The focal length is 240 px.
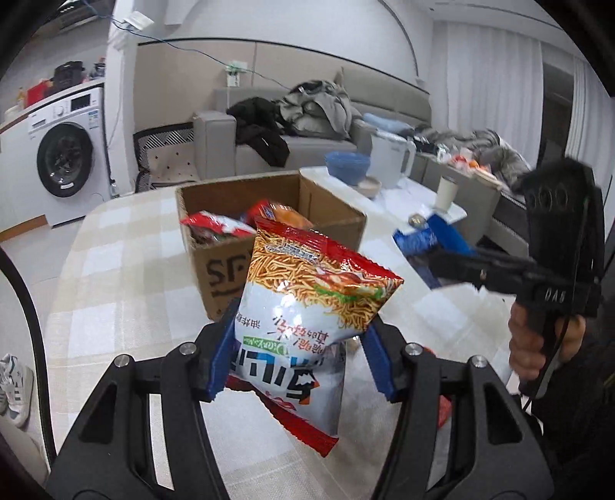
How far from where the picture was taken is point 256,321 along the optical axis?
91mm

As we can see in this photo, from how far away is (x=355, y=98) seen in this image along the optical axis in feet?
9.276

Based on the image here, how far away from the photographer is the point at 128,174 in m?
1.672

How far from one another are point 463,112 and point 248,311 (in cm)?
517.5

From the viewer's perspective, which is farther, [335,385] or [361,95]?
[361,95]

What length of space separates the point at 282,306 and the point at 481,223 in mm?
2019

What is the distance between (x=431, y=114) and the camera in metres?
3.773

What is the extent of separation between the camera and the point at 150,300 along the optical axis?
344mm

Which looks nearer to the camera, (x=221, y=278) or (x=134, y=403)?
(x=134, y=403)

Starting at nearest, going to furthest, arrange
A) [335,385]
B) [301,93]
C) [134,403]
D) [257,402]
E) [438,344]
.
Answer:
[134,403]
[335,385]
[257,402]
[438,344]
[301,93]

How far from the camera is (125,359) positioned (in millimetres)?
60

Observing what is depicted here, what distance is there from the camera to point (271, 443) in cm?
19.4

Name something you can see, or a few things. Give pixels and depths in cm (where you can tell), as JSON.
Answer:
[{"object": "washing machine", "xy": [65, 161]}, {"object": "white-and-red noodle snack bag", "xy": [303, 307], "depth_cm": 9.1}, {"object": "open cardboard box", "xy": [215, 269], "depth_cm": 28.5}]

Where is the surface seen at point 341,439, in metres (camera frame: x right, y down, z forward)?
(0.045, 0.228, 0.203)

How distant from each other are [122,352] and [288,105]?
2.597m

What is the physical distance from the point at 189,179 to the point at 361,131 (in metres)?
1.930

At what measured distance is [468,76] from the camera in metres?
2.780

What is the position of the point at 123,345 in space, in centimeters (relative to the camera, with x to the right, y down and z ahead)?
(-27.9, 15.8, 26.3)
